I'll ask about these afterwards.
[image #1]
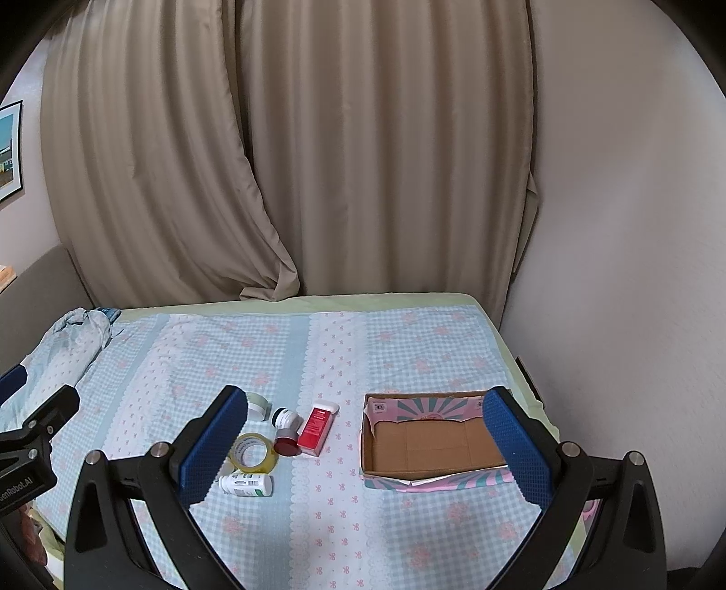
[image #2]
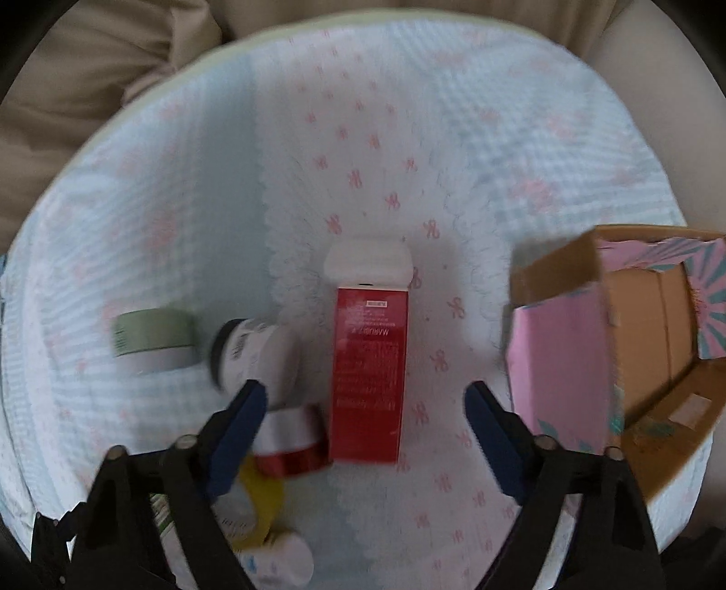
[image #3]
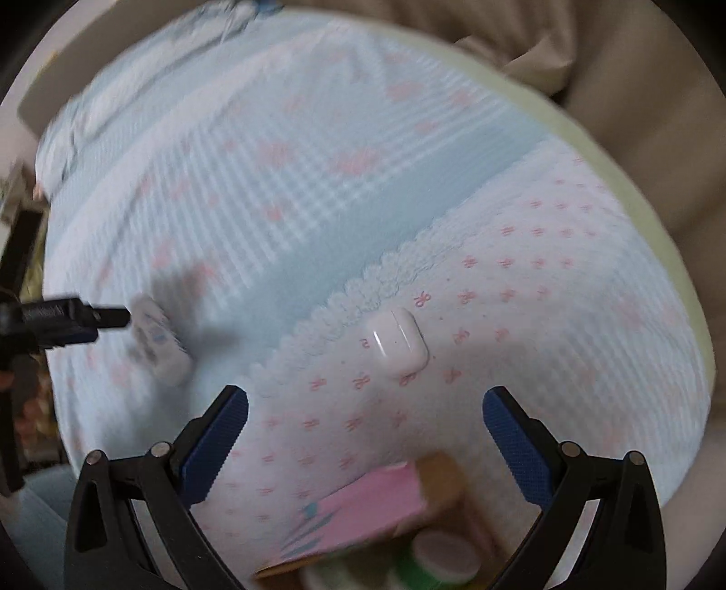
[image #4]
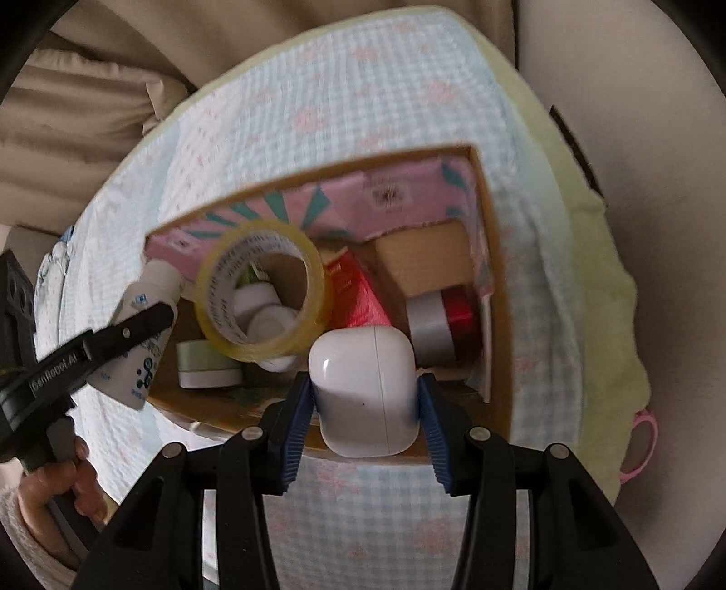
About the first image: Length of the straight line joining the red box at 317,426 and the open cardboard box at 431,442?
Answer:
I'd say 24.8 cm.
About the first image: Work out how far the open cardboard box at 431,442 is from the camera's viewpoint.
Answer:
That's 53.1 cm.
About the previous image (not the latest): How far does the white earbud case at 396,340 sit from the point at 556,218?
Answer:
About 22.2 cm apart.
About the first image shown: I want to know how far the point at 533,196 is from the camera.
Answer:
About 72.0 cm from the camera.
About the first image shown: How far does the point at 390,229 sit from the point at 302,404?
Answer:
They're about 60.8 cm apart.
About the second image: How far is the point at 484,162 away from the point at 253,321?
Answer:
Around 21.8 cm.
